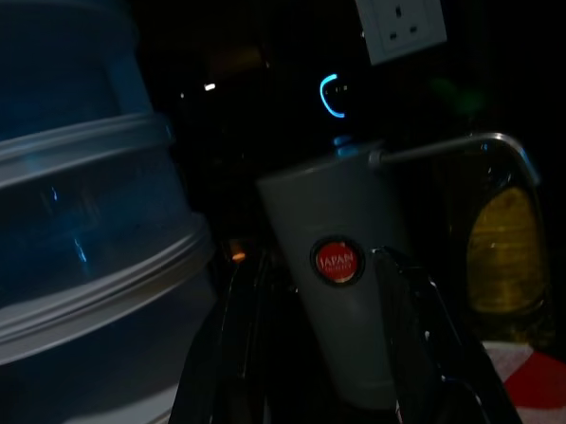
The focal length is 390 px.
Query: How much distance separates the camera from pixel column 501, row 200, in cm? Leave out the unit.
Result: 37
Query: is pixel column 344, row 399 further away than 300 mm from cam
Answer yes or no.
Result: yes
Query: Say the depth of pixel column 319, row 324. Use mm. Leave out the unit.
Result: 393
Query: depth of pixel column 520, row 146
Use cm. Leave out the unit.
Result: 26
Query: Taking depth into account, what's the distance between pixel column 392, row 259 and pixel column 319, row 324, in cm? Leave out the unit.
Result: 32
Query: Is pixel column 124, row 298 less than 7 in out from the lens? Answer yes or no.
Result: no
